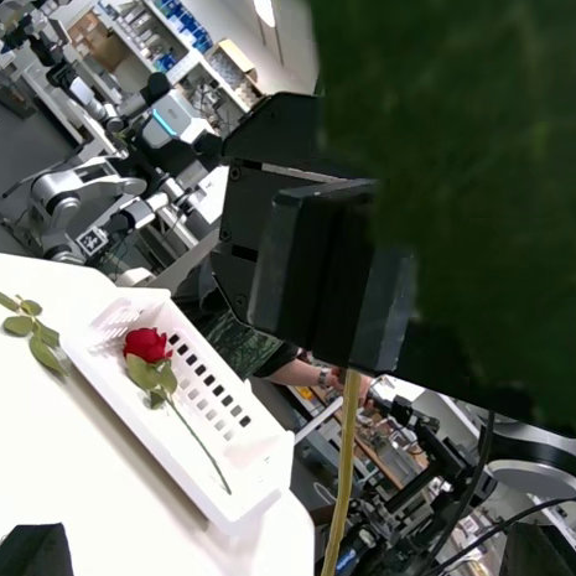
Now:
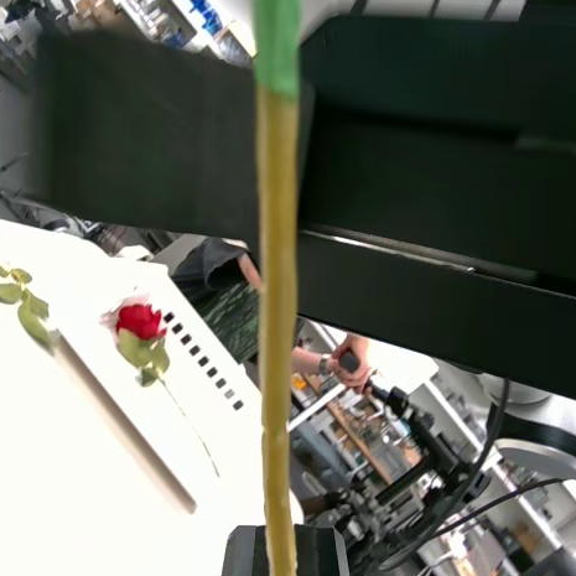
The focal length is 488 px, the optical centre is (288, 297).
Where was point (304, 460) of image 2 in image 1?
[314, 469]
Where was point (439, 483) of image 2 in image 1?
[447, 487]
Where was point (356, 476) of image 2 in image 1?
[367, 482]
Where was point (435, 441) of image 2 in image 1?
[441, 446]
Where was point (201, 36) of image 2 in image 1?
[192, 54]
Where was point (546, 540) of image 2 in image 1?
[563, 538]
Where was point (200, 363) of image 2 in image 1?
[206, 382]
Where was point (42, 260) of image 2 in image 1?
[50, 291]
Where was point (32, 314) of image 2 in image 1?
[43, 344]
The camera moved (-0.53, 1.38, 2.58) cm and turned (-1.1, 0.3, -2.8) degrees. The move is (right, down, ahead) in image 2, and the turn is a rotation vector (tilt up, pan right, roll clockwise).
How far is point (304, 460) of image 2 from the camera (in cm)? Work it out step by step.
Match in image 1: (314, 469)
Lens distortion: small
With the camera's turn undone = (314, 469) rotated by (1.1, -0.3, 2.8) degrees = (303, 459)
Shift in x = 303 - 304 = -1 px, too small to triangulate
Estimated depth ≈ 443.7 cm
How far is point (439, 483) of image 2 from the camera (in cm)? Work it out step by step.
Match in image 1: (447, 487)
Lens distortion: small
With the camera's turn undone = (447, 487) rotated by (1.1, -0.3, 2.8) degrees = (434, 483)
Shift in x = 434 - 439 = -5 px, too small to triangulate
Estimated depth ≈ 115.7 cm
